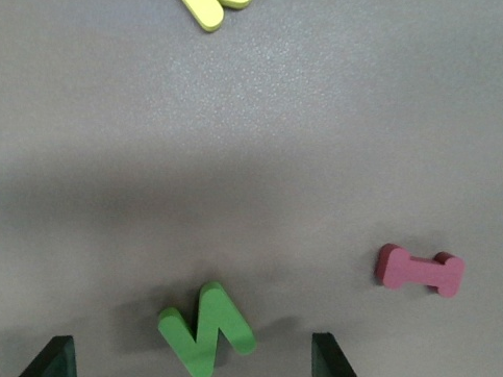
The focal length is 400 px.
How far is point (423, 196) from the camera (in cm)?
16.0
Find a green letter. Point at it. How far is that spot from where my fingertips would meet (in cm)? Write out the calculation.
Where the fingertips would meet: at (194, 342), depth ≈ 16.4 cm
Green letter: at (205, 331), depth ≈ 15.7 cm
Ahead = object depth − fingertip depth = 15.7 − 16.4 = -0.7 cm
Right of the fingertips ≈ 0.5 cm
Down from the fingertips ≈ -0.7 cm
Total distance = √(ahead² + right² + down²) = √((-0.7)² + 0.5² + (-0.7)²) = 1.1 cm
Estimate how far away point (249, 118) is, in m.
0.15
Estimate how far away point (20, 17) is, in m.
0.14
